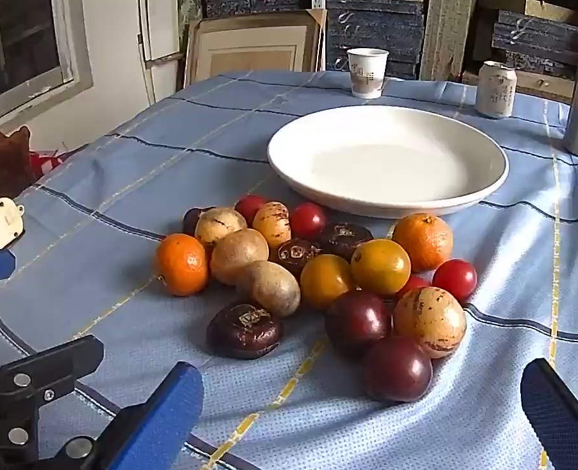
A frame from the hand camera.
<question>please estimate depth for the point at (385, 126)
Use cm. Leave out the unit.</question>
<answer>50</answer>
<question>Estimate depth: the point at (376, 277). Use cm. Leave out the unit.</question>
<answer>24</answer>
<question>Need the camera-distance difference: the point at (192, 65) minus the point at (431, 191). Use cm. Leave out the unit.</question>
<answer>129</answer>
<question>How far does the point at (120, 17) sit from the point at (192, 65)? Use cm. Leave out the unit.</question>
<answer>43</answer>
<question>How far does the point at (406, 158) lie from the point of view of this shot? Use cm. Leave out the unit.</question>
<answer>44</answer>
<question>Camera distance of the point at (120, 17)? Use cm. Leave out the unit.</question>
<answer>135</answer>
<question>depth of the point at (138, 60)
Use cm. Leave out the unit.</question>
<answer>152</answer>
